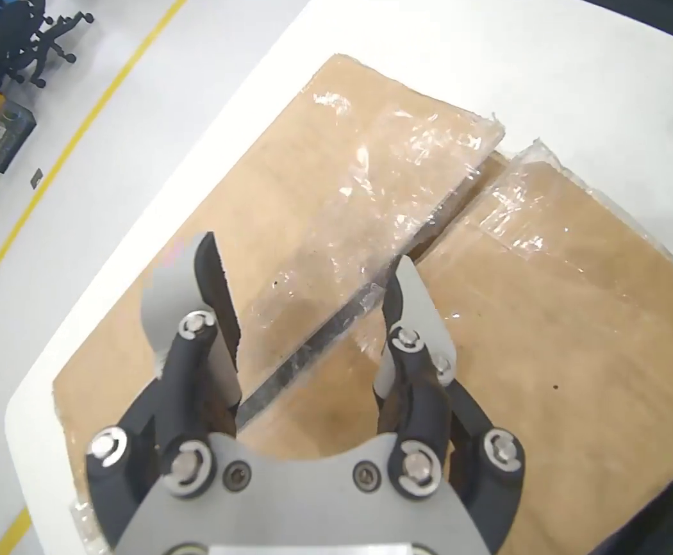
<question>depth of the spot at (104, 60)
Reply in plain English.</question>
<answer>From where the picture was taken, the spot at (104, 60) is about 64.3 in away.</answer>
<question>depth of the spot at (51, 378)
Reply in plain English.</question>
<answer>From where the picture was taken, the spot at (51, 378) is about 17.5 in away.</answer>
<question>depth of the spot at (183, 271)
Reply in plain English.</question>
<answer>From where the picture was taken, the spot at (183, 271) is about 3.8 in away.</answer>
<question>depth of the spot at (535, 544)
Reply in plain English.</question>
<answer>From where the picture was taken, the spot at (535, 544) is about 4.5 in away.</answer>
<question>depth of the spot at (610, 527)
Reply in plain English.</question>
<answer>From where the picture was taken, the spot at (610, 527) is about 4.3 in away.</answer>
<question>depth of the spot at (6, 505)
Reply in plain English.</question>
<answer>From where the picture was taken, the spot at (6, 505) is about 49.1 in away.</answer>
